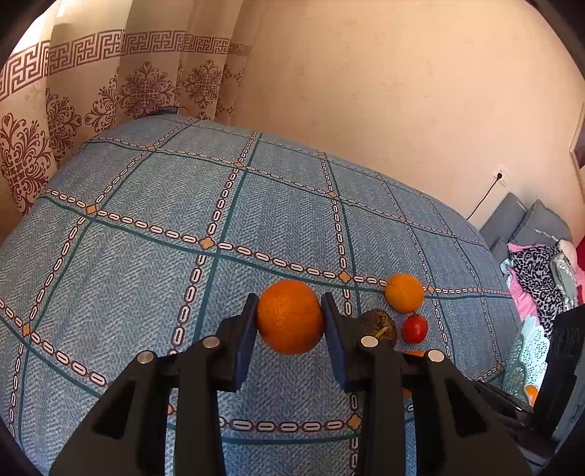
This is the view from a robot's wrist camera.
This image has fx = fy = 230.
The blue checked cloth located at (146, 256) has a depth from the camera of 15 cm.
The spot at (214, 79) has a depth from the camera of 47 cm.
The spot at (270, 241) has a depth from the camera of 20 cm.
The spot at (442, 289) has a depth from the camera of 24 cm.
